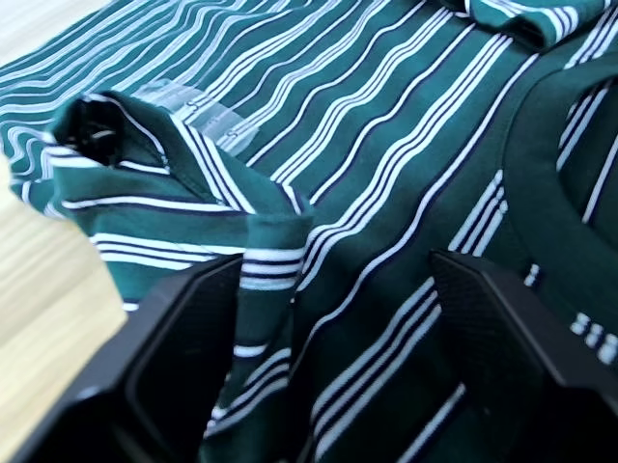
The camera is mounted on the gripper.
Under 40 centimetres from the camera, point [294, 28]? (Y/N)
Y
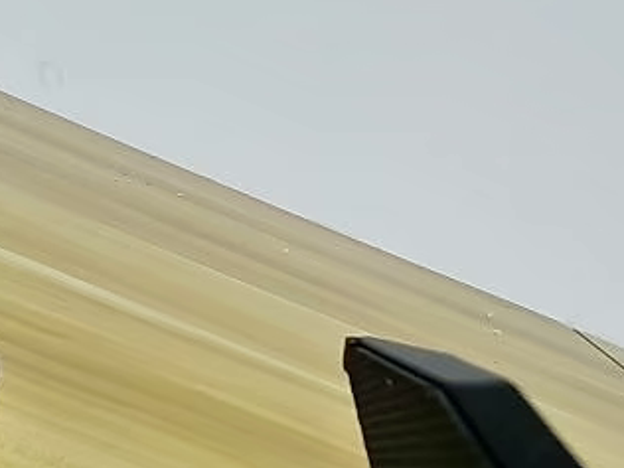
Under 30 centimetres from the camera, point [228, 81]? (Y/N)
N
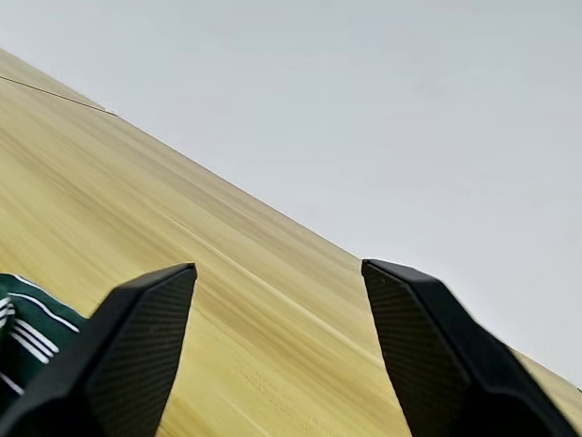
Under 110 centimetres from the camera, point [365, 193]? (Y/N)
Y
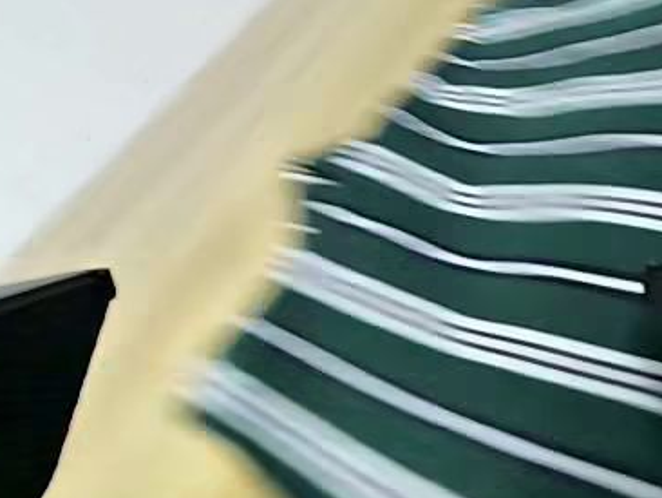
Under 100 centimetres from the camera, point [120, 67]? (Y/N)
Y
